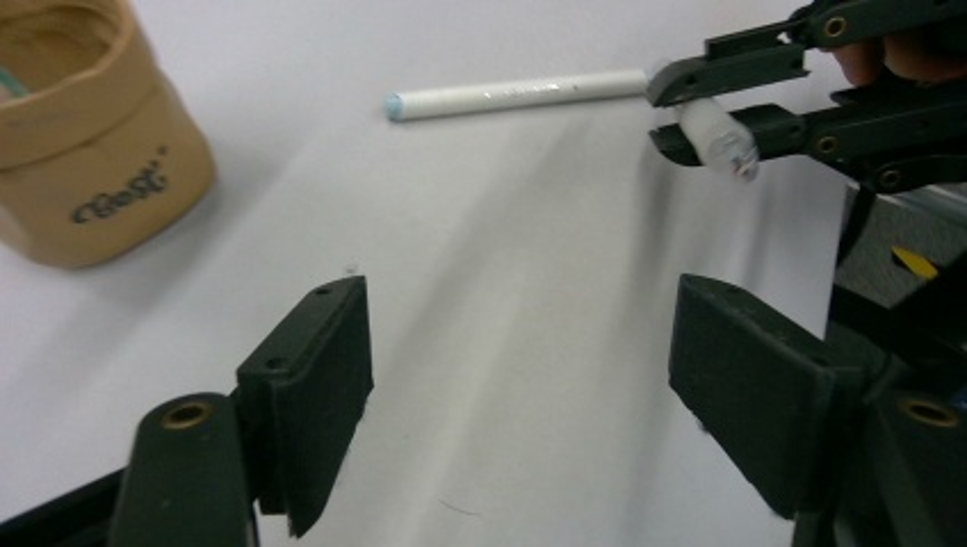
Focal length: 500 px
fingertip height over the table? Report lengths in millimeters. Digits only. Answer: 91
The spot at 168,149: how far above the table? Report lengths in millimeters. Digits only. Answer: 38
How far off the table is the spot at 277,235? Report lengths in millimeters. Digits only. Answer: 0
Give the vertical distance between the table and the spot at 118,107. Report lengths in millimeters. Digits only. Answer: 64
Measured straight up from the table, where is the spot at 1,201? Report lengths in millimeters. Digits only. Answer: 46
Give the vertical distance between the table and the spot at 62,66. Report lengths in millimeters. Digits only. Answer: 43
